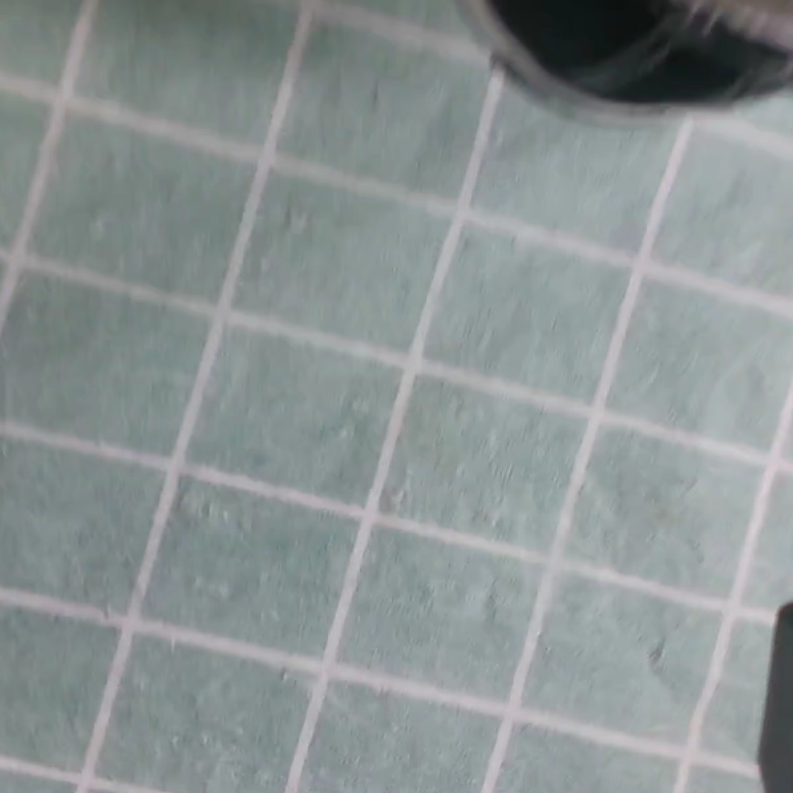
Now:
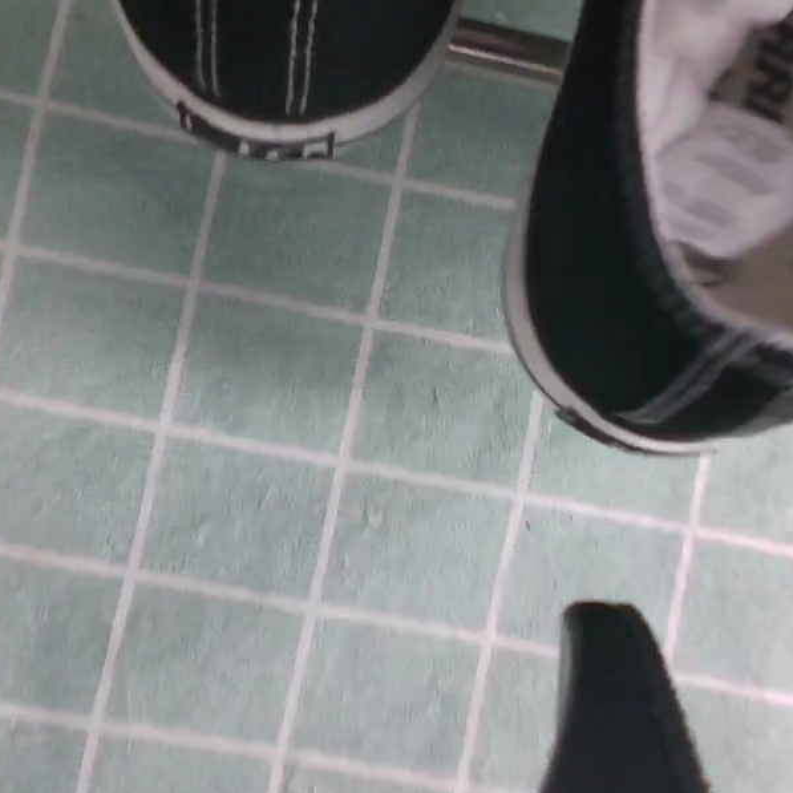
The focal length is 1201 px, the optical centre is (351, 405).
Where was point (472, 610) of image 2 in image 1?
[397, 331]
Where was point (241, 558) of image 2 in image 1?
[145, 253]
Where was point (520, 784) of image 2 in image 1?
[433, 516]
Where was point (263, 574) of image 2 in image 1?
[168, 272]
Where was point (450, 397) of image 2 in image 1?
[393, 93]
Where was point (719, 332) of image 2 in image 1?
moved
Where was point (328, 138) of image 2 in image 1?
out of view
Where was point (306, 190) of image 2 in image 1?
out of view
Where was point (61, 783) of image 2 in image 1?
out of view
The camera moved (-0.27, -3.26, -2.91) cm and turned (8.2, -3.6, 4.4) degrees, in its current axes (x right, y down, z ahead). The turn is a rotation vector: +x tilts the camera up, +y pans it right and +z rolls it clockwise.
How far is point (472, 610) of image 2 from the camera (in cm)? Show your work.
Same point in image 1: (397, 331)
Lens distortion: small
Without the rotation = (397, 331) rotated by (-8.2, 3.6, -4.4) degrees = (474, 497)
Disparity in y = 497 − 610 = -113 px
Pixels from centre = 497 − 405 = 92 px
Depth = (focal length × move down − pixels from centre × move ahead) ÷ disparity = (1201 × (-3.26) − 92 × (-2.91)) ÷ (-113) = (-3915.26 − (-267.72)) ÷ (-113) = -3647.54 ÷ (-113) = 32.3 cm
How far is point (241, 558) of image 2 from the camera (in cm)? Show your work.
Same point in image 1: (145, 253)
Lens distortion: small
Without the rotation = (145, 253) rotated by (-8.2, 3.6, -4.4) degrees = (219, 439)
Disparity in y = 439 − 558 = -119 px
Pixels from centre = 439 − 405 = 34 px
Depth = (focal length × move down − pixels from centre × move ahead) ÷ disparity = (1201 × (-3.26) − 34 × (-2.91)) ÷ (-119) = (-3915.26 − (-98.94)) ÷ (-119) = -3816.32 ÷ (-119) = 32.1 cm
